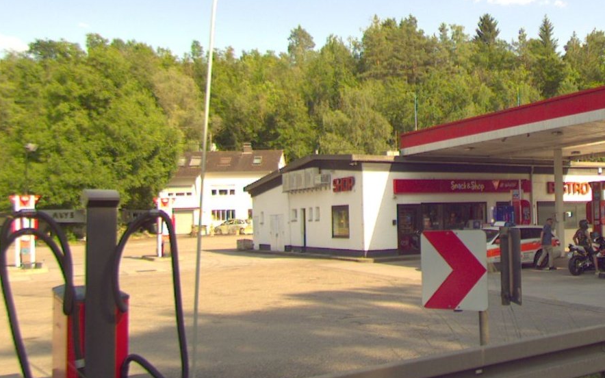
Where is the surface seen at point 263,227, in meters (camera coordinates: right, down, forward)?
(-2.16, 2.20, 41.72)

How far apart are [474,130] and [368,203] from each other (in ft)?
20.7

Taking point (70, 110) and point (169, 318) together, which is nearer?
point (169, 318)

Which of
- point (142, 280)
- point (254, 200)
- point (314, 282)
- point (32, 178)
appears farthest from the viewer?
point (32, 178)

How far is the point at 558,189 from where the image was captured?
27.2 m

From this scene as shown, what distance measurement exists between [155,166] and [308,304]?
57838mm

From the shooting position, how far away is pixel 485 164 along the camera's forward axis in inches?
1236

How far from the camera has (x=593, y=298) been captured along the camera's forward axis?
46.2 ft

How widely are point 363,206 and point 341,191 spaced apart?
7.88ft

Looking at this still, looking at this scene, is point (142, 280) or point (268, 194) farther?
point (268, 194)

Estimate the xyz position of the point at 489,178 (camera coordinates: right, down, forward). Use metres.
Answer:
(8.84, -0.47, 31.22)

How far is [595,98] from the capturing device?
18756mm

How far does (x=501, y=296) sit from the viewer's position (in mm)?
15295

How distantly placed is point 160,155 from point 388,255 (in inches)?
1869

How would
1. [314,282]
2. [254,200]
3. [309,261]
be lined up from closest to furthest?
1. [314,282]
2. [309,261]
3. [254,200]

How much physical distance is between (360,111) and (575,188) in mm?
47590

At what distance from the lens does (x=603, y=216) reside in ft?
90.4

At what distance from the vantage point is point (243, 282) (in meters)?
21.1

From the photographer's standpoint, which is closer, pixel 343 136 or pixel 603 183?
pixel 603 183

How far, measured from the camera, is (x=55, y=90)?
62.2m

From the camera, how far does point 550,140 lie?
85.3ft

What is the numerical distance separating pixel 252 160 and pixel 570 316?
225 ft

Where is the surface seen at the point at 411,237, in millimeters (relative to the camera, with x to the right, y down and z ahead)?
(5159, 2209, 31854)
